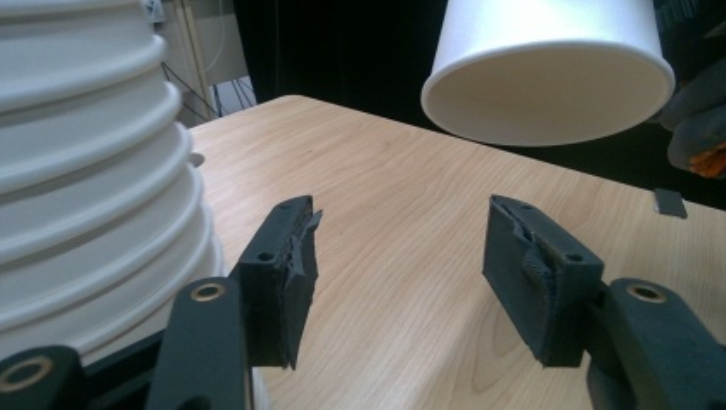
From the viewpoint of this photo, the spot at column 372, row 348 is 0.23 meters away.
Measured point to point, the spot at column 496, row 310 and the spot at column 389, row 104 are 1.26 meters apart.
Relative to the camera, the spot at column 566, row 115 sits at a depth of 0.16 meters.
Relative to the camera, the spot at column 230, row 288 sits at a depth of 0.07 meters.
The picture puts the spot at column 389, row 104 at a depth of 1.42 meters.
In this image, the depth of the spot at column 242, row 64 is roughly 1.66 meters.
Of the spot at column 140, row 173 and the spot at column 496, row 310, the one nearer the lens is the spot at column 140, row 173.
